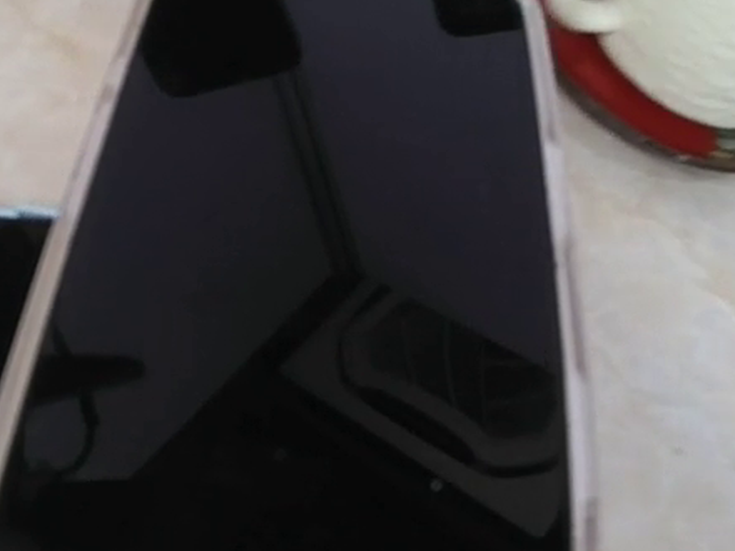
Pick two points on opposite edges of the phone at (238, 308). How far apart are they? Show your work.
Physical size ≈ 7.3 cm
Edge pixels: (27, 308), (572, 308)
Apparent size = 572 - 27 = 545 px
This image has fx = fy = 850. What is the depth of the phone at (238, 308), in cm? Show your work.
Depth = focal length * physical size / apparent size = 850 * 7.3 / 545 = 11.4 cm
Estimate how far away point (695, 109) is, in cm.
32.8
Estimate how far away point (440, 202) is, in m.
0.122
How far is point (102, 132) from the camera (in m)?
0.129
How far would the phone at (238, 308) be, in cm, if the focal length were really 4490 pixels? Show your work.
Depth = focal length * physical size / apparent size = 4490 * 7.3 / 545 = 60.1 cm
